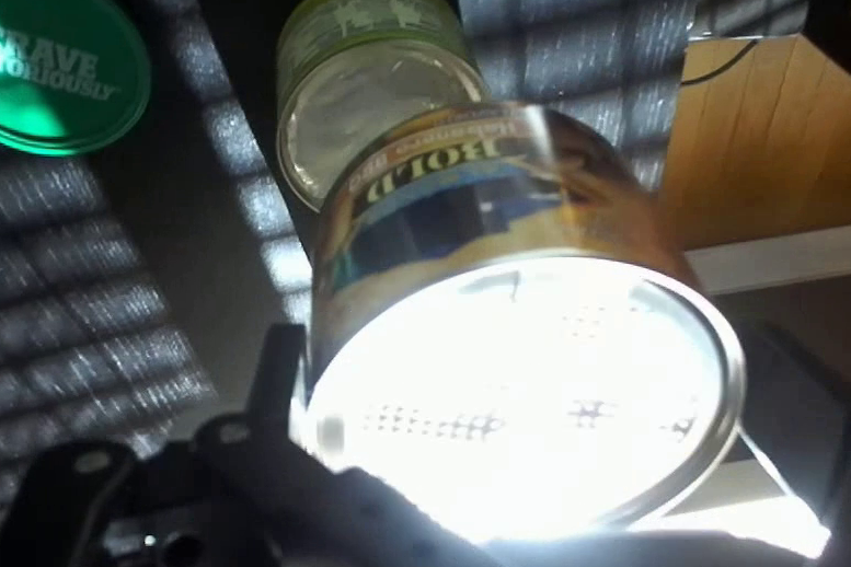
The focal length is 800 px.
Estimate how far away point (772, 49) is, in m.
1.272
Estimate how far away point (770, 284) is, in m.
1.528
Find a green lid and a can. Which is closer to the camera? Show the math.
Green lid: pixel (35, 55), depth ≈ 32.9 cm
Can: pixel (376, 66), depth ≈ 29.8 cm
Compare the depths: 29.8 < 32.9
Closer: can
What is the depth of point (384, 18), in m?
0.302
